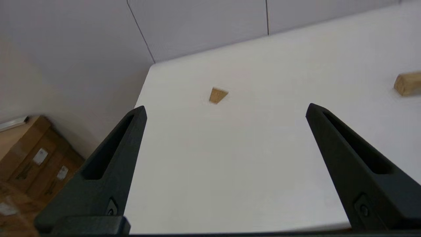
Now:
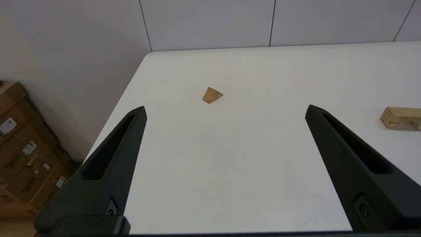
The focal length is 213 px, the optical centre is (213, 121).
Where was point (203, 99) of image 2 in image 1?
[209, 100]
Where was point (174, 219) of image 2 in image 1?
[197, 221]
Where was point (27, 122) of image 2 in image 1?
[56, 149]
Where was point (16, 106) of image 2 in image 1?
[44, 136]
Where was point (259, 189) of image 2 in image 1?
[275, 181]
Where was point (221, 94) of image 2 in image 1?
[226, 93]
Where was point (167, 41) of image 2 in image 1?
[167, 50]
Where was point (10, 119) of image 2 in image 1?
[41, 149]
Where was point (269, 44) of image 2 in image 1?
[268, 32]
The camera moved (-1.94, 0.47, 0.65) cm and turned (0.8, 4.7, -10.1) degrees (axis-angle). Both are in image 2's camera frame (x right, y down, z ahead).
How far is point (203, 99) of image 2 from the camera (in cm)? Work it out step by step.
In image 1: (209, 100)
Lens distortion: small
Without the rotation = (209, 100) rotated by (-0.8, -4.7, 10.1) degrees = (195, 101)
Disparity in x = 195 - 203 = -8 px, too small to triangulate
Estimated depth ≈ 49.7 cm
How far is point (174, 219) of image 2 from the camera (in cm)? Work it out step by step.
In image 1: (197, 221)
Lens distortion: small
Without the rotation = (197, 221) rotated by (-0.8, -4.7, 10.1) degrees = (161, 220)
Disparity in x = 161 - 174 = -13 px
Pixels from centre = 161 - 213 = -52 px
Depth = (focal length × move right - pixels from centre × move ahead) / disparity = (213 × (-1.94) - (-52) × 0.65) / (-13) = (-413.22 - (-33.8)) / (-13) = -379.42 / (-13) = 29.2 cm
